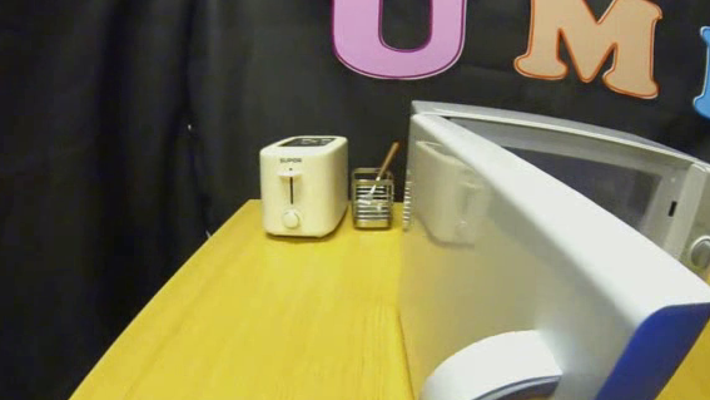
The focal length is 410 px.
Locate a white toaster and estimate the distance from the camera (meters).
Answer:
[303, 187], 0.617 meters

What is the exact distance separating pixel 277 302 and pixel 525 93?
2.174 ft

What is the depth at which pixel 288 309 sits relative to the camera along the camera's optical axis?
0.448 meters

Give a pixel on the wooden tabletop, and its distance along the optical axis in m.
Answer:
(249, 361), 0.350 m

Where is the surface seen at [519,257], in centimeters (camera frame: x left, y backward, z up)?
(-5.7, -12.9, -2.1)

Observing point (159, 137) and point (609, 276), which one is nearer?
point (609, 276)

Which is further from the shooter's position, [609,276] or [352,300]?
[352,300]

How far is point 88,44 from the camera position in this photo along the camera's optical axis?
1.665ft

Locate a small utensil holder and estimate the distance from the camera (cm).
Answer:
(372, 196), 72.3 cm

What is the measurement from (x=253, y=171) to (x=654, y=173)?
78.2cm

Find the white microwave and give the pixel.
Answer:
(681, 192)

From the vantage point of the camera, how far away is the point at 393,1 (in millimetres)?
751

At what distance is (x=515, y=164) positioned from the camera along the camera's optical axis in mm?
180

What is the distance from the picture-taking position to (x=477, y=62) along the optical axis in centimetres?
75.6

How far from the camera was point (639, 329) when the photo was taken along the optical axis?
0.211 ft

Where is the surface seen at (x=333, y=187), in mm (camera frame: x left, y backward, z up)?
(35, -656, 24)

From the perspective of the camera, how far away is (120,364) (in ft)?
1.070

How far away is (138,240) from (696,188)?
91.7 cm

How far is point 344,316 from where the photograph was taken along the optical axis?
0.435 metres

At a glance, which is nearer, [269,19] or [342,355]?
[342,355]

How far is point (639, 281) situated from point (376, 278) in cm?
46.7
